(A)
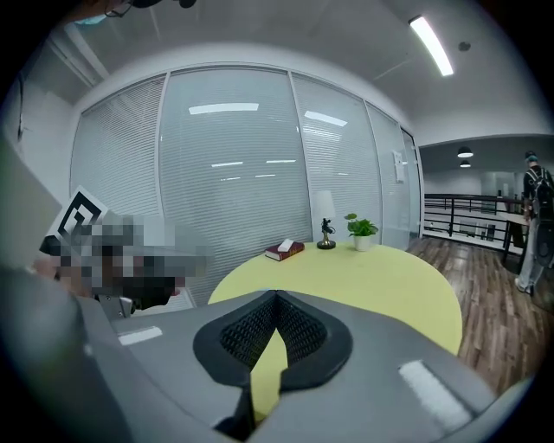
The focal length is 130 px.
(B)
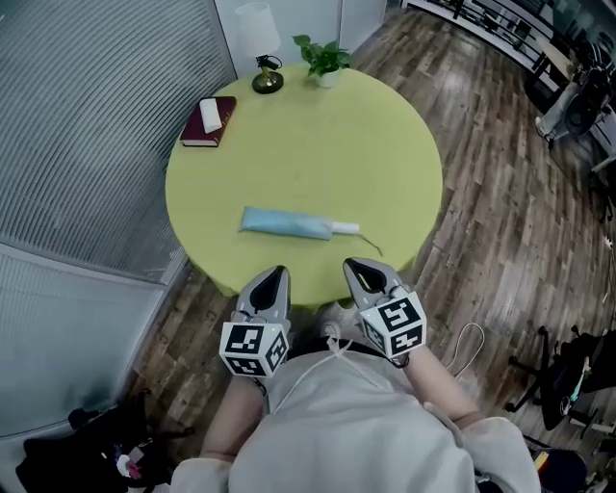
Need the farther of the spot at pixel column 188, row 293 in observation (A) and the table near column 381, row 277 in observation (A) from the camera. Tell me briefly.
The spot at pixel column 188, row 293 in observation (A) is farther.
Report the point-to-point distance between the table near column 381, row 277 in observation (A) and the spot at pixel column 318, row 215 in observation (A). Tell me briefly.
Looks like 0.52 m.
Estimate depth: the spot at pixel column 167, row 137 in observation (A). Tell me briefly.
Looks like 0.67 m.
